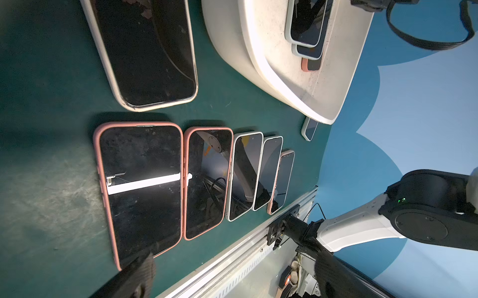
<question>In a straight line, how far is the pink-cased phone located at <108, 125> from the fingertips? Roughly is fine.</question>
<answer>5 inches</answer>
<question>What's the distance from my viewpoint to the top phone located at <142, 33>? Roughly is fine.</question>
<answer>5 inches</answer>
<question>Gripper needs to go left or right to reach the top phone located at <142, 33>?</question>
<answer>left</answer>
